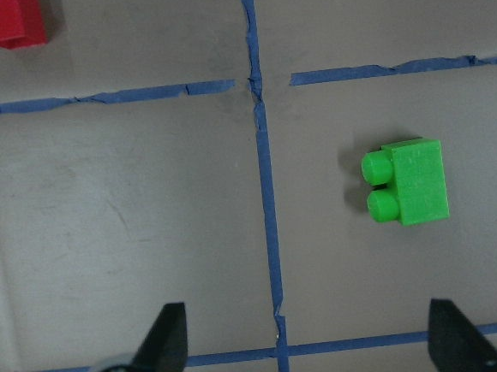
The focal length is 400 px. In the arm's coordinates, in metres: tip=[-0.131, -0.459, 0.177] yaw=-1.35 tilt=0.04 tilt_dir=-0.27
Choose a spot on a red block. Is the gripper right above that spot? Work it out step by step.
Red block: pixel (21, 23)
Where the gripper would land: (286, 218)
Offset right in the picture ≈ -0.192 m
Offset up in the picture ≈ 0.158 m
Picture right, in the arm's axes = (cos(yaw), sin(yaw)) = (cos(-1.35), sin(-1.35)) = (0.219, -0.976)
Picture up, in the arm's axes = (-sin(yaw), cos(yaw)) = (0.976, 0.219)
Move = offset right · picture right + offset up · picture up = -0.192 · (0.219, -0.976) + 0.158 · (0.976, 0.219) = (0.112, 0.222) m
Goal = tip + move = (-0.131, -0.459) + (0.112, 0.222) = (-0.019, -0.237) m
Distance to move = √(0.112² + 0.222²) = 0.249 m
Lined up (within 0.02 m)? 0.249 ≥ 0.02, so no
